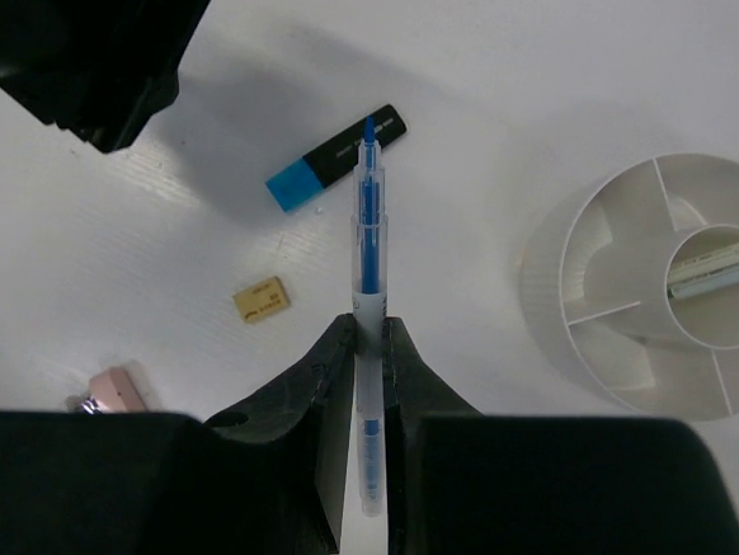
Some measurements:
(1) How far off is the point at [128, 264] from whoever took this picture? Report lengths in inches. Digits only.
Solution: 13.9
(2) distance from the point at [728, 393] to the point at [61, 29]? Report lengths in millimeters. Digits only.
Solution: 359
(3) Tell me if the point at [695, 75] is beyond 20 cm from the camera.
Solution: yes
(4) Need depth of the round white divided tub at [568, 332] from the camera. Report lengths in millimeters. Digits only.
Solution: 259
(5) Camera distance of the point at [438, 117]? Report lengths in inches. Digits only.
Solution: 14.0
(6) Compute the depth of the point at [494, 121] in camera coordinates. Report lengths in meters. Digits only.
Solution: 0.355
